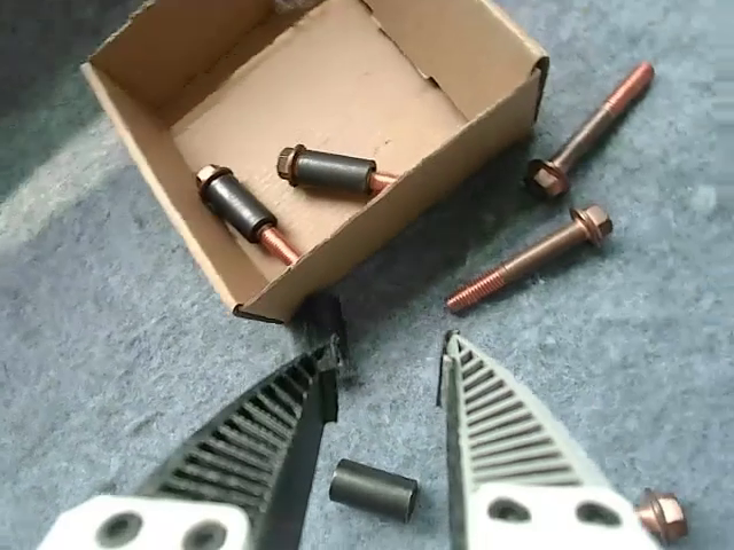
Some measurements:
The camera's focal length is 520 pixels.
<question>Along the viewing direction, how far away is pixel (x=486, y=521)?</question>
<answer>Approx. 0.076 m</answer>
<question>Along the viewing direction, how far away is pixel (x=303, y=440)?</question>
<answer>Approx. 0.106 m</answer>
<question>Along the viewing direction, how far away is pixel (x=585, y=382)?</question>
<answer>Approx. 0.210 m</answer>
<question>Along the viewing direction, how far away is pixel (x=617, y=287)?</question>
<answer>Approx. 0.214 m</answer>
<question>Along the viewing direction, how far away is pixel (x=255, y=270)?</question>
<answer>Approx. 0.247 m</answer>
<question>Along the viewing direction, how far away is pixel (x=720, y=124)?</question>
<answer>Approx. 0.217 m</answer>
